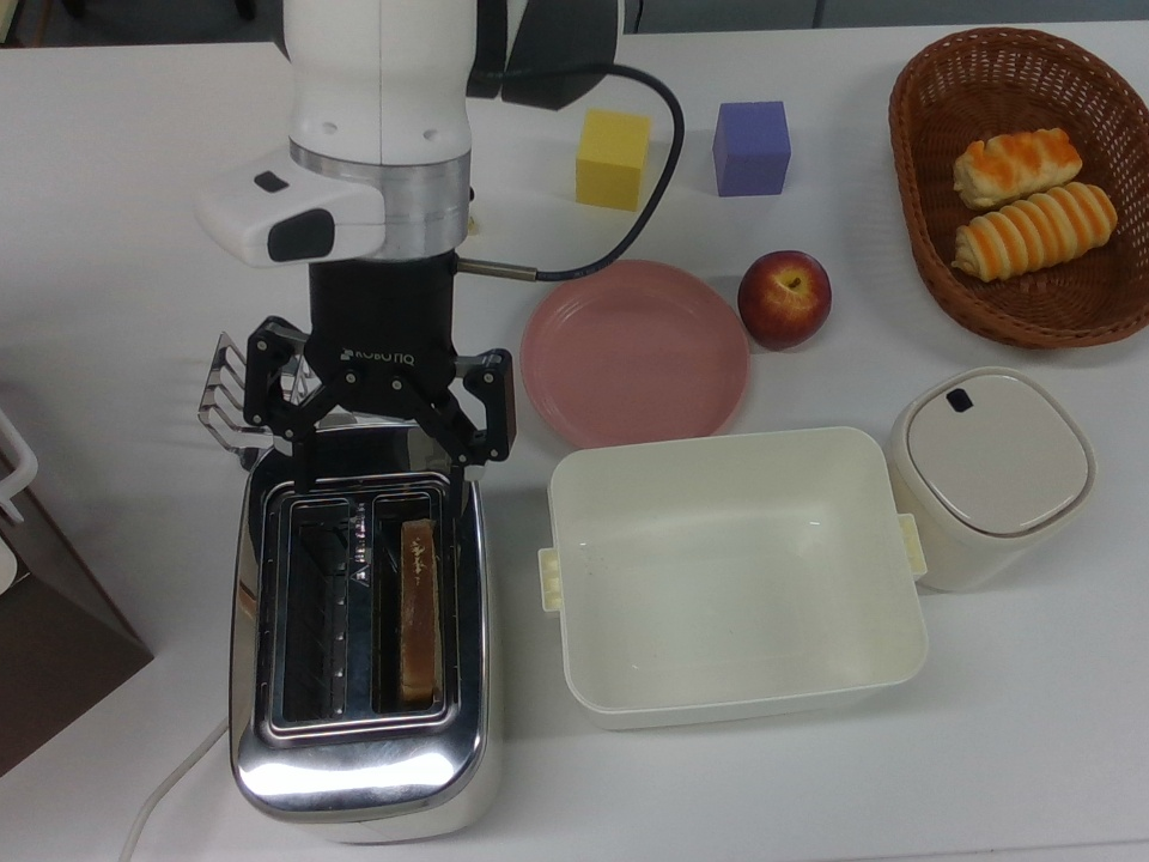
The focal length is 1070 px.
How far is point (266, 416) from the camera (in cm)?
60.2
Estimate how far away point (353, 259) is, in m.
0.54
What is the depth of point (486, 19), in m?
0.55
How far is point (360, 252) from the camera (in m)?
0.53
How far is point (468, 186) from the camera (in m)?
0.53
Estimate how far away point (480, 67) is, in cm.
56.8
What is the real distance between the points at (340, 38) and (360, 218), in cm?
7.9
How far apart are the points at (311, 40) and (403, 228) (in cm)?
9.2
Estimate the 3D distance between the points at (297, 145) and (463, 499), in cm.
21.9
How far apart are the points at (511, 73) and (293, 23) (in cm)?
12.7
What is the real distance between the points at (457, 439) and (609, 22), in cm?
24.1
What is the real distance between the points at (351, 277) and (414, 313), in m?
0.04
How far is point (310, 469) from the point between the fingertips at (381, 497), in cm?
4.5
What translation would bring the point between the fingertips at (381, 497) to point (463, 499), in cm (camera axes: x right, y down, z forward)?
5.1, 0.1, -1.3
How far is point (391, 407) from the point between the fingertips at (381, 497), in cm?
7.0
